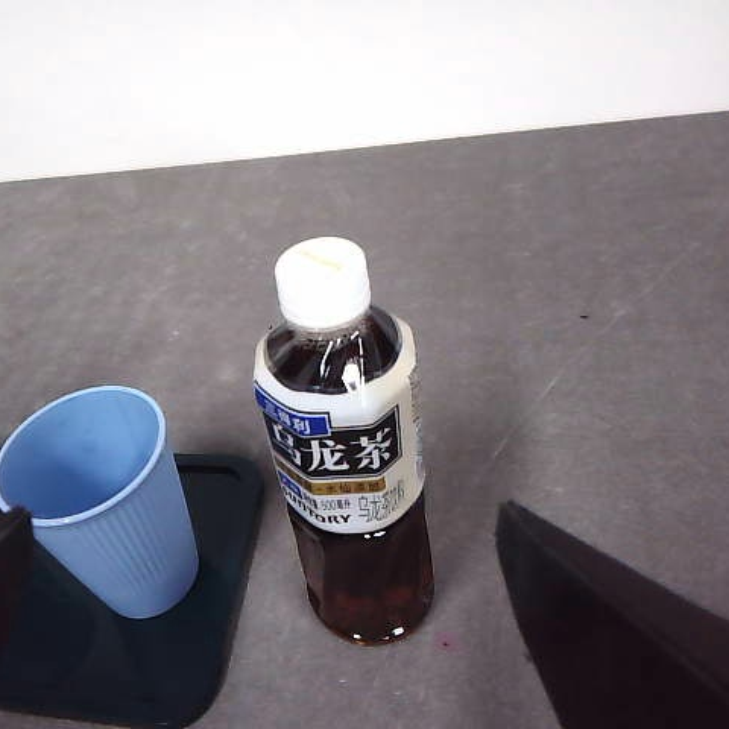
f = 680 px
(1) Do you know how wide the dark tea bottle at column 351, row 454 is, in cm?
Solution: 5.5 centimeters.
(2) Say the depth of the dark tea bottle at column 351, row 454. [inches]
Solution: 9.3 inches.
